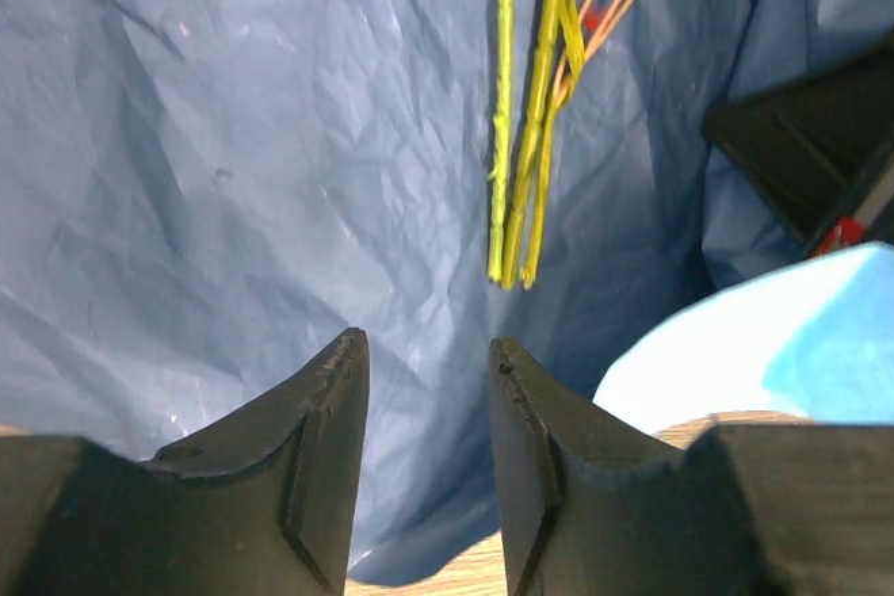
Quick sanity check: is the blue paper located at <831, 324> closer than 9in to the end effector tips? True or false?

true

